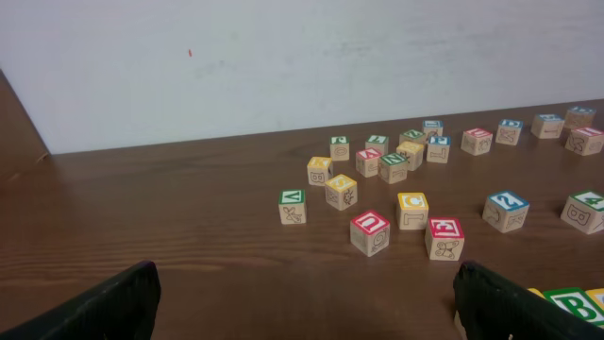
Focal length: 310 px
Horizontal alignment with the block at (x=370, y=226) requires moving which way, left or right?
Right

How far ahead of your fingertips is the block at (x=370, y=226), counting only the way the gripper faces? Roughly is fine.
18 centimeters

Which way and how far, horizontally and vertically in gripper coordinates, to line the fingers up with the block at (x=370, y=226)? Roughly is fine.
7 centimeters right, 11 centimeters down

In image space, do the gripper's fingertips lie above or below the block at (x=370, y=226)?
Below

